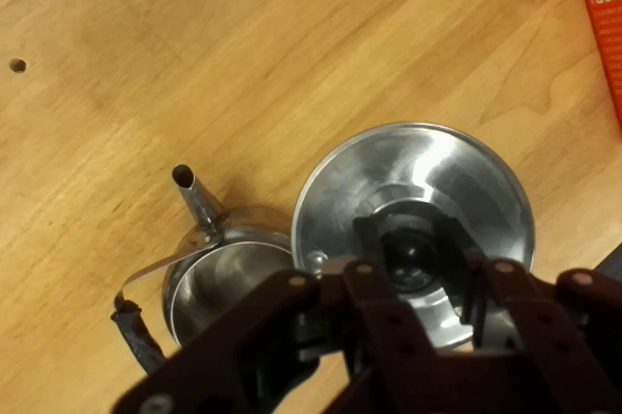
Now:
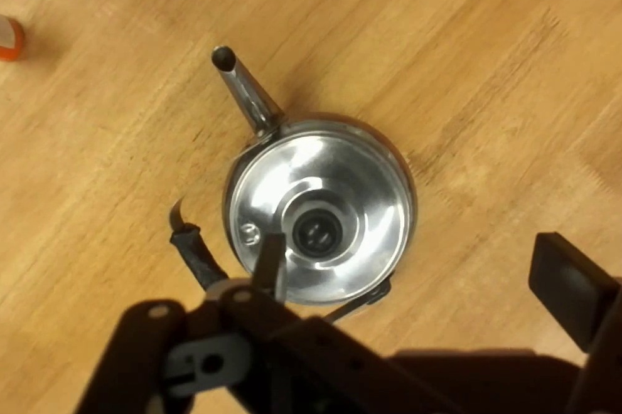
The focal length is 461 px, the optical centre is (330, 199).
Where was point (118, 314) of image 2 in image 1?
[28, 369]
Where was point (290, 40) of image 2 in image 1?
[210, 129]
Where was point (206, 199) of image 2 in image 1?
[123, 262]
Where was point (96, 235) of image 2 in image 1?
[9, 294]
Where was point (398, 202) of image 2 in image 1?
hidden
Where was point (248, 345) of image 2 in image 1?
on the gripper
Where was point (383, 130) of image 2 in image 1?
[288, 209]
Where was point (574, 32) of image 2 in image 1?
hidden
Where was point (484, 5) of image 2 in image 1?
[376, 114]
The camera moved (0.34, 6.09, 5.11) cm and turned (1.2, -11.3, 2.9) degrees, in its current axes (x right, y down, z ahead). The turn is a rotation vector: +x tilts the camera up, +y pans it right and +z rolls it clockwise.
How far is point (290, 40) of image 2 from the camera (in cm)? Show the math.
Match in image 1: (210, 129)
Lens distortion: small
Corrected for the turn = (210, 129) rotated by (-1.2, 11.3, -2.9) degrees = (301, 145)
Disparity in y = 145 - 40 = 105 px
Pixels from centre = 145 - 199 = -54 px
Depth = (focal length * move down - pixels from centre * move ahead) / disparity = (461 * 6.09 - (-54) * 5.11) / 105 = (2807.49 - (-275.94)) / 105 = 3083.43 / 105 = 29.4 cm
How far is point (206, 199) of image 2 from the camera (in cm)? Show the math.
Match in image 1: (123, 262)
Lens distortion: small
Corrected for the turn = (123, 262) rotated by (-1.2, 11.3, -2.9) degrees = (227, 275)
Disparity in y = 275 - 199 = 76 px
Pixels from centre = 275 - 199 = 76 px
Depth = (focal length * move down - pixels from centre * move ahead) / disparity = (461 * 6.09 - 76 * 5.11) / 76 = (2807.49 - 388.36) / 76 = 2419.13 / 76 = 31.8 cm
